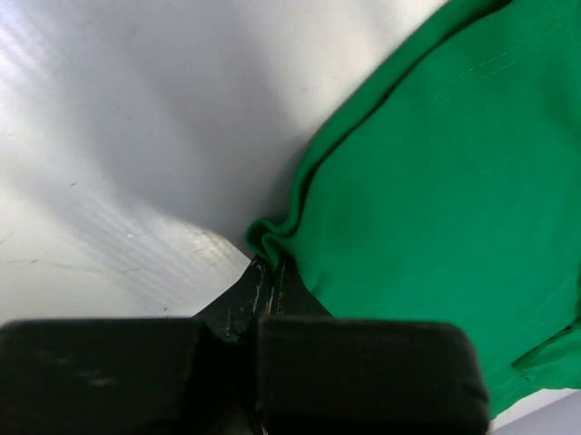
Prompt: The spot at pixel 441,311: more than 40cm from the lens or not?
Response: No

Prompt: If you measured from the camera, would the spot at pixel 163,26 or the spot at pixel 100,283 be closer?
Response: The spot at pixel 163,26.

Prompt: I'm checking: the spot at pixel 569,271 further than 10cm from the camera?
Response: Yes

